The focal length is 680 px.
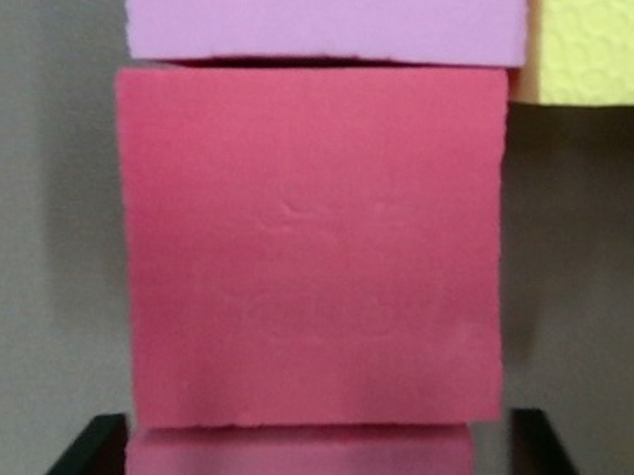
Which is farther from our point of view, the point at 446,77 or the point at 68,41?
the point at 68,41

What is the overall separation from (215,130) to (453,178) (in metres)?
0.04

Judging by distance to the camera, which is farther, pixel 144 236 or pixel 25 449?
pixel 25 449

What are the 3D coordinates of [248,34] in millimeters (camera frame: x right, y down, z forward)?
(-10, -31, 100)

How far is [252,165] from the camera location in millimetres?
106

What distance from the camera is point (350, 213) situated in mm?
107

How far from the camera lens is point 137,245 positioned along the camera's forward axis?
0.11m

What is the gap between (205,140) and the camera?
0.10 metres

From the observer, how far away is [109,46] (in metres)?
0.16

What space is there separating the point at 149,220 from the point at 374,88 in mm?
41

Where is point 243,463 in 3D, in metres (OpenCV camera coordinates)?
(-0.013, 0.040, 0.125)

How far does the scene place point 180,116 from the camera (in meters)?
0.10

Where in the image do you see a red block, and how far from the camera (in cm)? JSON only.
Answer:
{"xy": [310, 264], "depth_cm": 11.0}

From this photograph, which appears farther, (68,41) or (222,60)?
(68,41)

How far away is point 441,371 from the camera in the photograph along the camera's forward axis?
0.11 metres

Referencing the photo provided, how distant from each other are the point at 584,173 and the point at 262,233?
9.6 cm

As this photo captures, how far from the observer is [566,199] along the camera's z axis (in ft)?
0.55

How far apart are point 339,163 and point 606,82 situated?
44mm
